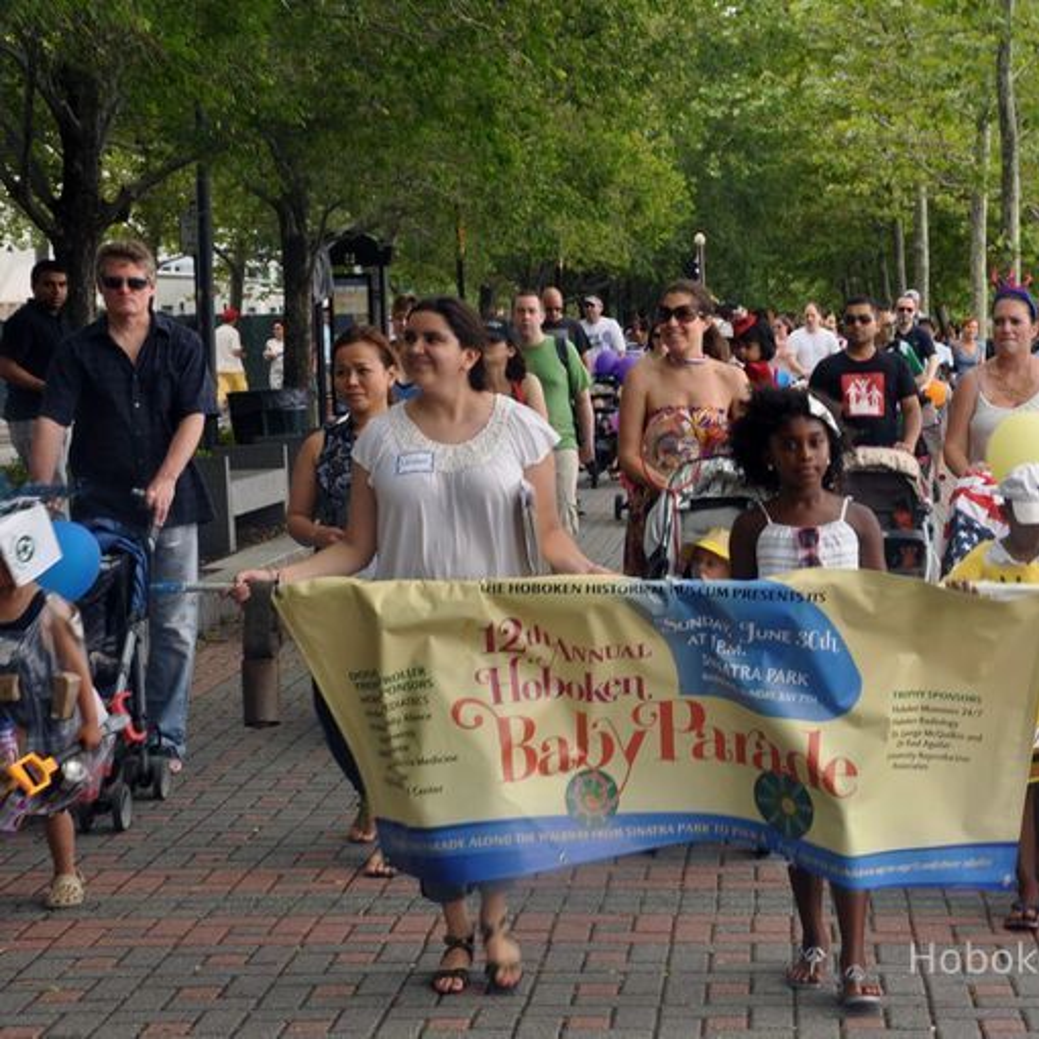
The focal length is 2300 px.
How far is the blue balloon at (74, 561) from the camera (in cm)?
798.0
